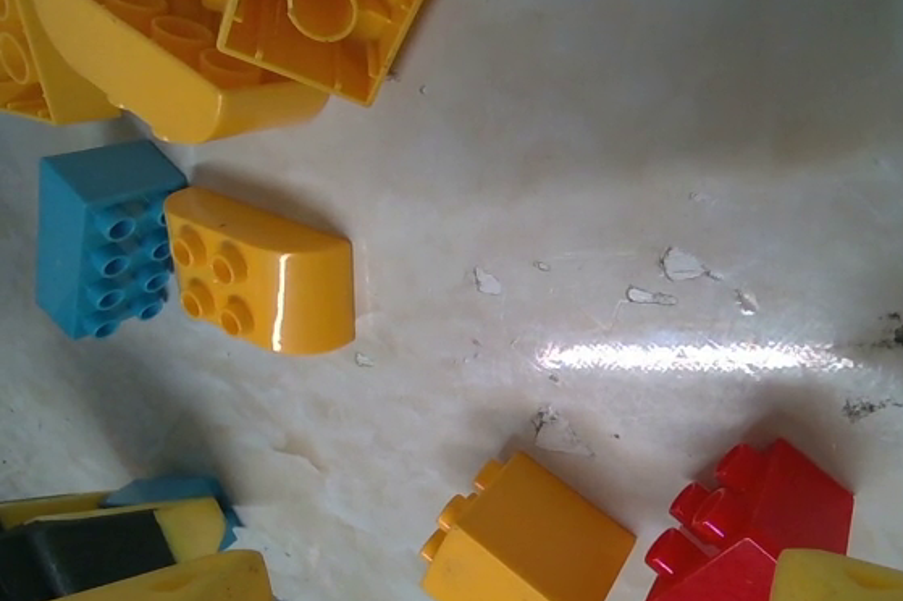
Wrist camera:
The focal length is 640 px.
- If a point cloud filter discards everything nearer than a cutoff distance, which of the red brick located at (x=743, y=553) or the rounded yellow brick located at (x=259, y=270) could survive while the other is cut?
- the rounded yellow brick
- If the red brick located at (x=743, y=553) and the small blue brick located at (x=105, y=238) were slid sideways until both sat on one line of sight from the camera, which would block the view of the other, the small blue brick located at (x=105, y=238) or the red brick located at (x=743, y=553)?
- the red brick
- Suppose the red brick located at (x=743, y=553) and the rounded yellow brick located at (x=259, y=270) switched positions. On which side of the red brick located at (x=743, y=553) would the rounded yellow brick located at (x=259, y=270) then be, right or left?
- right
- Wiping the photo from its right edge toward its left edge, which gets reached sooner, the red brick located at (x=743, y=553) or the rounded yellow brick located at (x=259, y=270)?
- the red brick
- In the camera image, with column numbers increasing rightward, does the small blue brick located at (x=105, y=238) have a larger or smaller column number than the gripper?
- smaller
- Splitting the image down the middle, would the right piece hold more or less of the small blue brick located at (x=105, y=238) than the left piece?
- less
